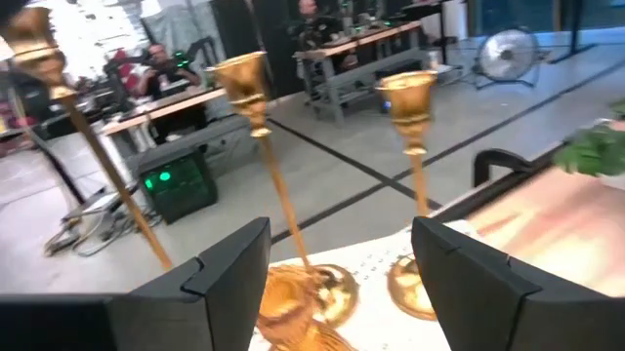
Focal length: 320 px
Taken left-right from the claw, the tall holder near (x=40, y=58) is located 6.5 in to the left.
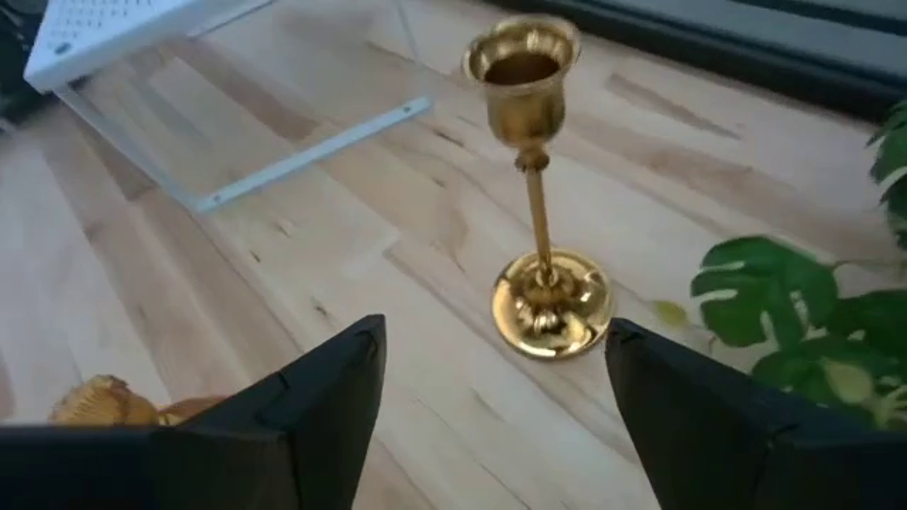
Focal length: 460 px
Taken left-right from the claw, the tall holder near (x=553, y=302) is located 1.7 in to the right.
